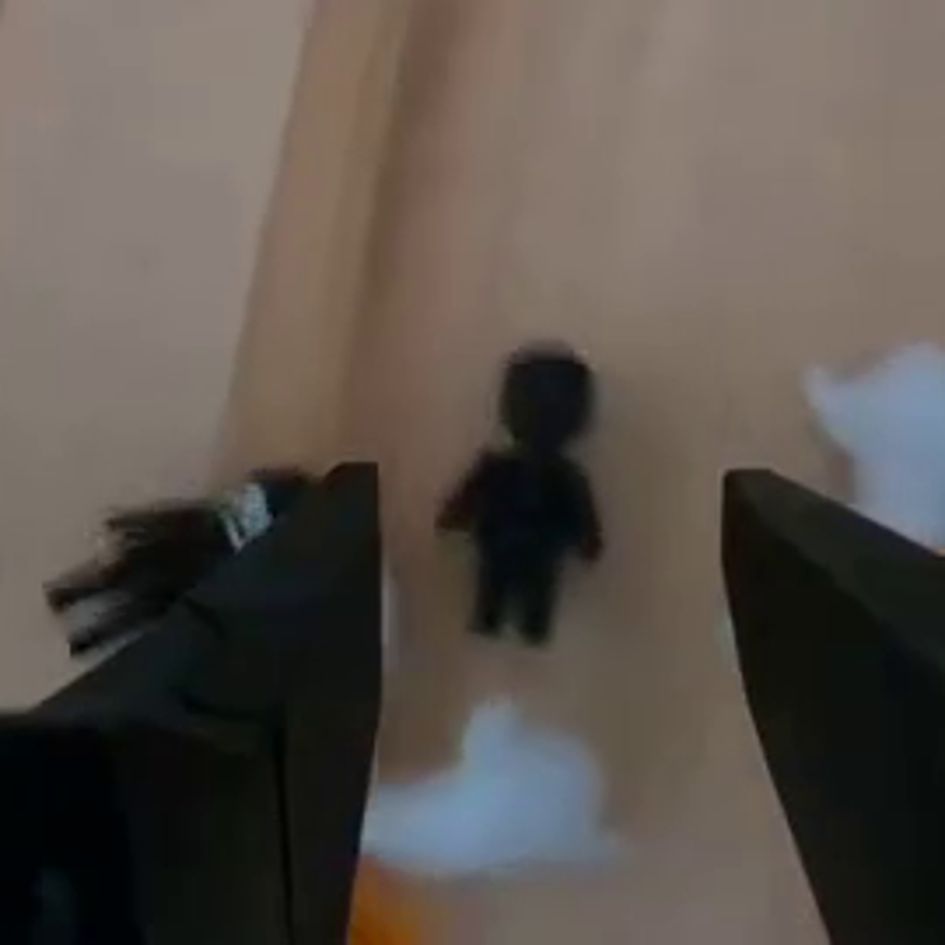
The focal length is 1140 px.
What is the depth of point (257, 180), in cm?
14.6
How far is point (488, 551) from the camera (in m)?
0.137
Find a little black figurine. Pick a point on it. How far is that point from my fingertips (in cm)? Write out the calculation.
Where the fingertips would meet: pixel (602, 530), depth ≈ 11.0 cm
Little black figurine: pixel (526, 498), depth ≈ 13.6 cm
Ahead = object depth − fingertip depth = 13.6 − 11.0 = 2.6 cm
Right of the fingertips ≈ -0.7 cm
Down from the fingertips ≈ 0.1 cm
Distance = √(ahead² + right² + down²) = √(2.6² + (-0.7)² + 0.1²) = 2.7 cm
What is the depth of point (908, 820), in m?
0.074
